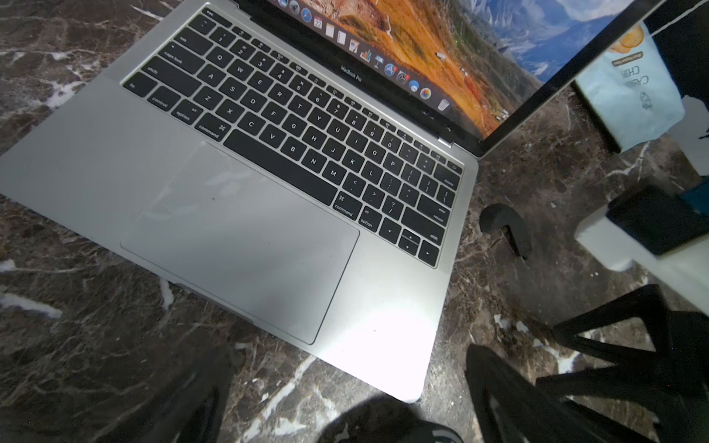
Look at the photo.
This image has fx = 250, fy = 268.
Actual length of the keyboard, please. -> 27.4 cm
